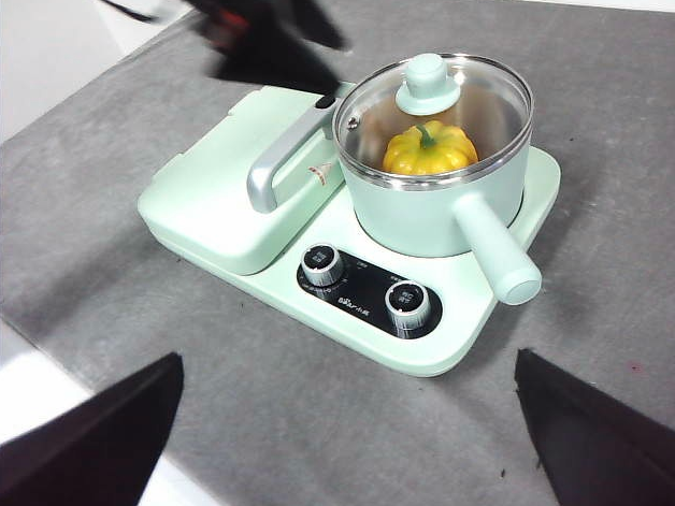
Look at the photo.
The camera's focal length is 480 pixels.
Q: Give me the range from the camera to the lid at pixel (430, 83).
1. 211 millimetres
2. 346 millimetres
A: 2.
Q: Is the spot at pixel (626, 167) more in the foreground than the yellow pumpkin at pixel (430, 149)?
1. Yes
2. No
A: 2.
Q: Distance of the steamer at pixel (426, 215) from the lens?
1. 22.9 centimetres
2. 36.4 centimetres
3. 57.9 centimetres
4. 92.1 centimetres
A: 2.
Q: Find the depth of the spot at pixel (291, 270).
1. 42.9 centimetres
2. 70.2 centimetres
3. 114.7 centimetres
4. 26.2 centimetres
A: 1.
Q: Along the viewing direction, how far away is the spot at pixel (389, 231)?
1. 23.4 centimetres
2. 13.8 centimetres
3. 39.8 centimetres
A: 3.
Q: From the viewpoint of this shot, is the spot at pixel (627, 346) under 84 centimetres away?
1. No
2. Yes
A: 2.
